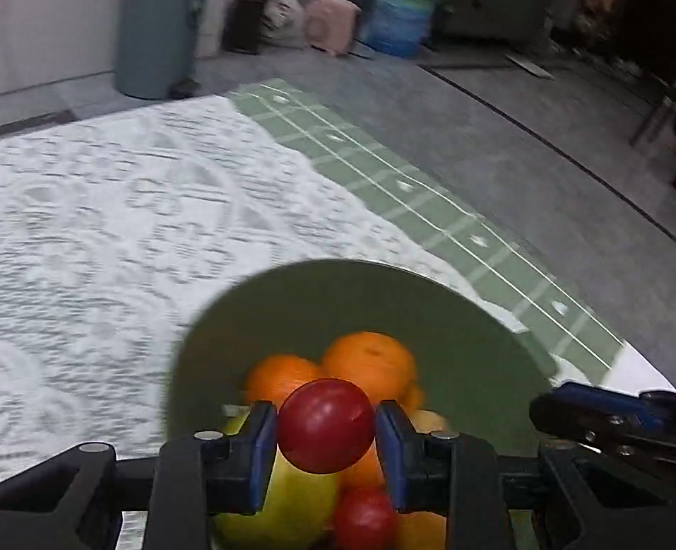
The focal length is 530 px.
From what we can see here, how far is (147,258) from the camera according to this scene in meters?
0.365

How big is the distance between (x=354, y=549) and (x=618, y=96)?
13.615 feet

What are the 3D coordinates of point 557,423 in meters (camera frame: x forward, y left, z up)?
(0.211, -0.097, -0.065)

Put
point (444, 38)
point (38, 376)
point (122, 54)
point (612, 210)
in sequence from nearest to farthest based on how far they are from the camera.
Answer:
point (38, 376) < point (122, 54) < point (612, 210) < point (444, 38)

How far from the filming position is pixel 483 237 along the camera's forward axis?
1.656ft

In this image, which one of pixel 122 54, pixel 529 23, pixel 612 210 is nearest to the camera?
pixel 122 54

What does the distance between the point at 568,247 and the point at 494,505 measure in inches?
59.05

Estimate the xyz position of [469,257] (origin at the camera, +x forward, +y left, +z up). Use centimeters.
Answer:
(47.4, -12.0, 1.6)

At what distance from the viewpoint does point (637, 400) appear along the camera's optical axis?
0.216m

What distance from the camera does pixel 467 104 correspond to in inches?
80.96

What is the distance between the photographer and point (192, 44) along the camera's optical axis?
1.382m

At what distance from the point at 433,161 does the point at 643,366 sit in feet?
3.977

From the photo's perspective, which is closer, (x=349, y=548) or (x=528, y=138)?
(x=349, y=548)

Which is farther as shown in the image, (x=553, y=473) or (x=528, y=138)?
(x=528, y=138)

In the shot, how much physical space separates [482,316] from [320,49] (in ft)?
6.676

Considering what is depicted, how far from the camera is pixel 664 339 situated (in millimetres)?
1247

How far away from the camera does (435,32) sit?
243.7 cm

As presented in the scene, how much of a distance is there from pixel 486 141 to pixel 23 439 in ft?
5.971

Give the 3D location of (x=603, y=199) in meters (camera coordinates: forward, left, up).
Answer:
(1.788, -0.994, 0.286)

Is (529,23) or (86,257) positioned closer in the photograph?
(86,257)

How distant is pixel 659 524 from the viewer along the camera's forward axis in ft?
0.199

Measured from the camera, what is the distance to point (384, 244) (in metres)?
0.451

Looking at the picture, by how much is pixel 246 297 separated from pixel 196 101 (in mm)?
391
